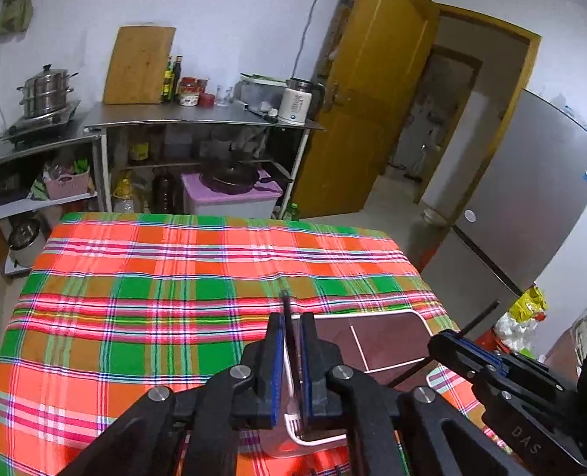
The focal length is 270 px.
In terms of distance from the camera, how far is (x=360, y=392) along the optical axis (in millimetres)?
66

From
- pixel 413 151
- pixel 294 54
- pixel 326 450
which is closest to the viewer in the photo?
pixel 326 450

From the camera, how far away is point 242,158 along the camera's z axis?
4.938 feet

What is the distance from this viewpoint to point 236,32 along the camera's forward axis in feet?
3.715

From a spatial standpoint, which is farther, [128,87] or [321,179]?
[321,179]

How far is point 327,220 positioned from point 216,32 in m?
1.521

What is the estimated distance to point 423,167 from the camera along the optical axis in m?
3.460

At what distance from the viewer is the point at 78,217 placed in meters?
0.395

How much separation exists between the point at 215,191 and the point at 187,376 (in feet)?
3.860

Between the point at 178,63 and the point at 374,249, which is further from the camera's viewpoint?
the point at 178,63

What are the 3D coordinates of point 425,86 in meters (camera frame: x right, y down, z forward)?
(1.788, -2.095, 2.848)

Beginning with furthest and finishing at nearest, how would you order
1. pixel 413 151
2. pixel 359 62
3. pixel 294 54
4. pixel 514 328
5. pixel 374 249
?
1. pixel 413 151
2. pixel 294 54
3. pixel 359 62
4. pixel 514 328
5. pixel 374 249

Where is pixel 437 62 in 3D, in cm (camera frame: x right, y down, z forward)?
(183.5, -229.8, 248.6)

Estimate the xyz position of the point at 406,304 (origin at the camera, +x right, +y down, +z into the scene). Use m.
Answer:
(0.202, 0.117, 0.431)

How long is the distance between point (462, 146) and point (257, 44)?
2334mm

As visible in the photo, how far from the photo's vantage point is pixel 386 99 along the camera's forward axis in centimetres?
158.3

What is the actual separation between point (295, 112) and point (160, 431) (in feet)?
4.438

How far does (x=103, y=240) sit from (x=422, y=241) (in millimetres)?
2390

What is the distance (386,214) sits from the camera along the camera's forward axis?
7.983 feet

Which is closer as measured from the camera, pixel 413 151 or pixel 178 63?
pixel 178 63

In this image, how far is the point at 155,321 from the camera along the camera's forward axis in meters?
0.285

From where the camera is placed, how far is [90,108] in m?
0.901

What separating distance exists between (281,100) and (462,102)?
2.293 metres
